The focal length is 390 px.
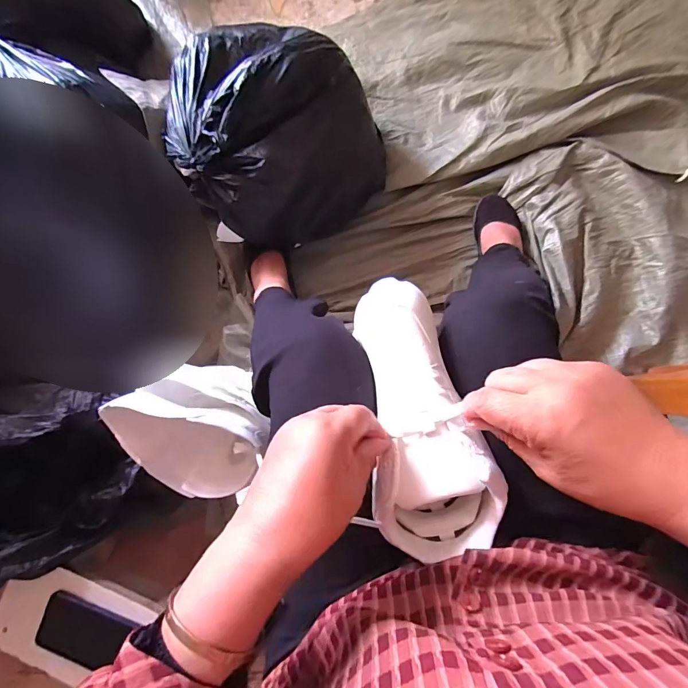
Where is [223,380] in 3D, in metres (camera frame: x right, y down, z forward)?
(-0.188, 0.058, 0.611)

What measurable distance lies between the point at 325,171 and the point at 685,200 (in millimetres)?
725

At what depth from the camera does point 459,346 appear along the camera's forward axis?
0.358 meters

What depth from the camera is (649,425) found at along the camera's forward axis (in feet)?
0.754

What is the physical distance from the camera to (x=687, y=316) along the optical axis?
2.516 feet

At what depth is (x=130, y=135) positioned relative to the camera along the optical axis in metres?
0.718

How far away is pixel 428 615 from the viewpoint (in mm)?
272

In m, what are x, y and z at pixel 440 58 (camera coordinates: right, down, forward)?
(0.211, -0.627, 0.859)

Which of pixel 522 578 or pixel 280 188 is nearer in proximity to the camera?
pixel 522 578

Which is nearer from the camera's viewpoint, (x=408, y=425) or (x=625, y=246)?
(x=408, y=425)

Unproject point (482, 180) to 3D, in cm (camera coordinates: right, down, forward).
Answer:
(29.0, -34.1, 81.9)

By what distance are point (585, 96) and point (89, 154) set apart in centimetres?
97.7

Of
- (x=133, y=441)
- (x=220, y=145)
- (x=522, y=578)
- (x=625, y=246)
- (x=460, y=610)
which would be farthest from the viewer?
(x=625, y=246)

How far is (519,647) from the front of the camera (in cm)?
20.8

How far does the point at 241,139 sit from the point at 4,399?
0.590 metres

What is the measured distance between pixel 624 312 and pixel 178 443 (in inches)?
34.01

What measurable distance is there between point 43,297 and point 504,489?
2.662ft

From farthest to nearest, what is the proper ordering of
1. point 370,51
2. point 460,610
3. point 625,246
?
point 370,51
point 625,246
point 460,610

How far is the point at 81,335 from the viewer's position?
2.415 ft

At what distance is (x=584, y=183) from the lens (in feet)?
2.572

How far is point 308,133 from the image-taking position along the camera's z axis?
692 millimetres

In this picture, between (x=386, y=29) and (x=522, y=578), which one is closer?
(x=522, y=578)

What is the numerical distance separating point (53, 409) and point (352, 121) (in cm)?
71.6
